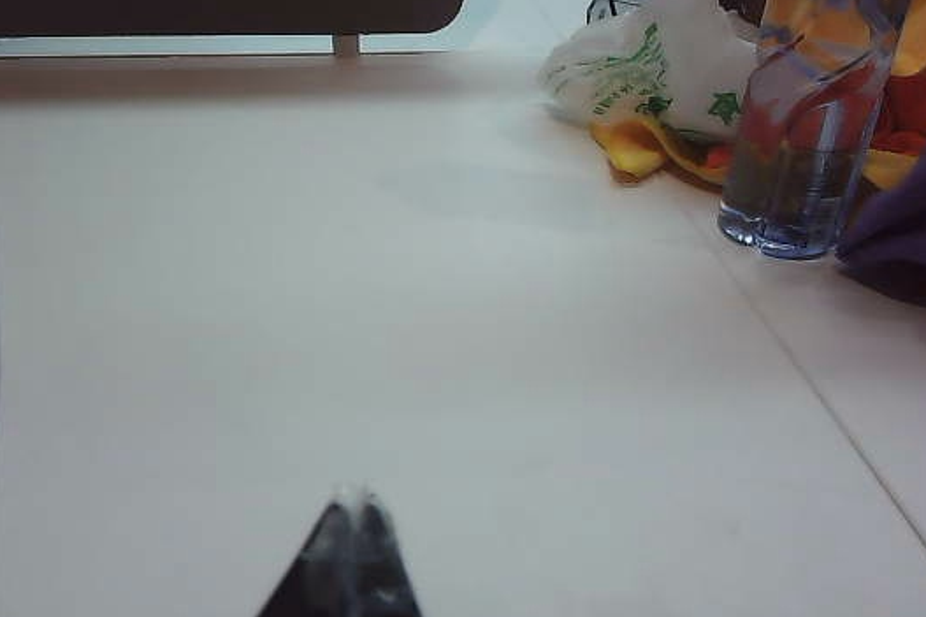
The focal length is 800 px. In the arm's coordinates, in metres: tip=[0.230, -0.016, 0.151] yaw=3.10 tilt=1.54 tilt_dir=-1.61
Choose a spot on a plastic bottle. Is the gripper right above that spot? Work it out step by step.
Plastic bottle: pixel (809, 53)
Going straight down, the gripper lands: below the picture
Error right in the picture ≈ 0.186 m
Error up in the picture ≈ 0.280 m
Picture right, in the arm's axes = (cos(yaw), sin(yaw)) = (cos(3.10), sin(3.10)) = (-0.999, 0.042)
Picture up, in the arm's axes = (-sin(yaw), cos(yaw)) = (-0.042, -0.999)
Move = error right · picture right + error up · picture up = 0.186 · (-0.999, 0.042) + 0.280 · (-0.042, -0.999) = (-0.198, -0.272) m
New position = tip + move = (0.230, -0.016) + (-0.198, -0.272) = (0.032, -0.288) m
Length of the move = √((-0.198)² + (-0.272)²) = 0.336 m
Lined up (within 0.02 m)? 0.336 ≥ 0.02, so no
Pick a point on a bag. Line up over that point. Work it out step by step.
Bag: pixel (651, 72)
Going straight down, the gripper lands: below the picture
Error right in the picture ≈ 0.147 m
Error up in the picture ≈ 0.393 m
Picture right, in the arm's axes = (cos(yaw), sin(yaw)) = (cos(3.10), sin(3.10)) = (-0.999, 0.042)
Picture up, in the arm's axes = (-sin(yaw), cos(yaw)) = (-0.042, -0.999)
Move = error right · picture right + error up · picture up = 0.147 · (-0.999, 0.042) + 0.393 · (-0.042, -0.999) = (-0.163, -0.386) m
New position = tip + move = (0.230, -0.016) + (-0.163, -0.386) = (0.067, -0.402) m
Length of the move = √((-0.163)² + (-0.386)²) = 0.419 m
Already lined up (within 0.02 m)? 0.419 ≥ 0.02, so no
